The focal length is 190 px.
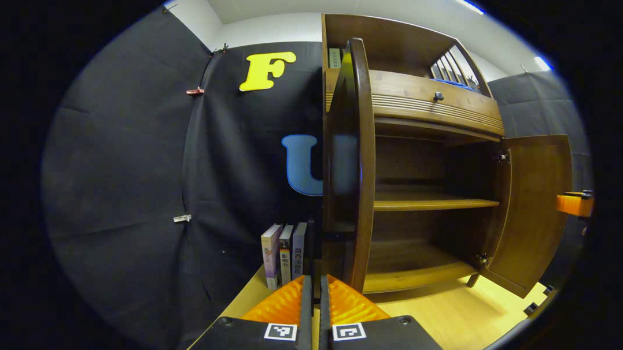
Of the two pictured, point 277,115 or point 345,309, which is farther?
point 277,115

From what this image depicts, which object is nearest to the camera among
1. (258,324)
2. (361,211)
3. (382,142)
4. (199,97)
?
(258,324)

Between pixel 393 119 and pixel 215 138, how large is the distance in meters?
0.807

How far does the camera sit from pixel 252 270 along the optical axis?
0.828m

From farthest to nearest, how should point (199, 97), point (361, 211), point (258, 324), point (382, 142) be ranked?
point (199, 97) > point (382, 142) > point (361, 211) > point (258, 324)

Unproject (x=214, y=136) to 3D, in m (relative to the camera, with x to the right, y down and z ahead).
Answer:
(-0.483, -0.229, 0.826)

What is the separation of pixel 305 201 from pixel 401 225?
443 mm

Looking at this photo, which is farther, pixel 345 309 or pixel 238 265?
pixel 238 265

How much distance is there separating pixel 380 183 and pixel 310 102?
20.85 inches

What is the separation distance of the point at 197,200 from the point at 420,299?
1.081 metres

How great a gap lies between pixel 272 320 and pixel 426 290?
0.699 metres

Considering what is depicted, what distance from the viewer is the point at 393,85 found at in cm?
35.5

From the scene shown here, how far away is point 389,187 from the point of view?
0.676 metres

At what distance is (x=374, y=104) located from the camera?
35.7cm

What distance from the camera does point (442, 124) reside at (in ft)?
1.133

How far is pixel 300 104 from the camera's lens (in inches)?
32.62

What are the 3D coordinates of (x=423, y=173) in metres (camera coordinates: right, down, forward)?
(0.469, -0.016, 0.675)

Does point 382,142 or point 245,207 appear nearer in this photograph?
point 382,142

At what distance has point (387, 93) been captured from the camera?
0.356 metres

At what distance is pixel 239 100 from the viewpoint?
831 millimetres

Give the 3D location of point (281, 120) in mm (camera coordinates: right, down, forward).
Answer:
(-138, -290, 830)

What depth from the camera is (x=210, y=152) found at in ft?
2.708

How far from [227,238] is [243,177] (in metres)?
0.369
